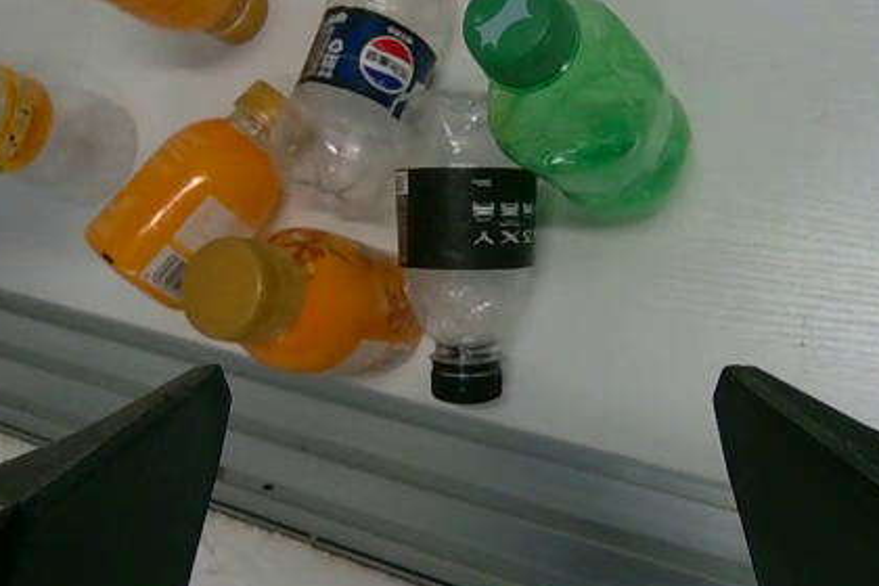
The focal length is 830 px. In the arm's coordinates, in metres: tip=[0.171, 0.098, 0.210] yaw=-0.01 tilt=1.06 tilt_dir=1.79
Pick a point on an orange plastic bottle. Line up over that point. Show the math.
Orange plastic bottle: at (210, 185)
Going straight down, the gripper lands at: (675, 391)
Error right in the image ≈ -0.202 m
Error up in the image ≈ 0.099 m
Image right, in the arm's axes = (cos(yaw), sin(yaw)) = (cos(-0.01), sin(-0.01)) = (1.000, -0.010)
Image up, in the arm's axes = (-sin(yaw), cos(yaw)) = (0.010, 1.000)
Move = error right · image right + error up · image up = -0.202 · (1.000, -0.010) + 0.099 · (0.010, 1.000) = (-0.201, 0.101) m
Goal = tip + move = (0.171, 0.098) + (-0.201, 0.101) = (-0.030, 0.199) m
Distance to move = √((-0.201)² + 0.101²) = 0.225 m
Lined up before moving (within 0.02 m)? 0.225 ≥ 0.02, so no
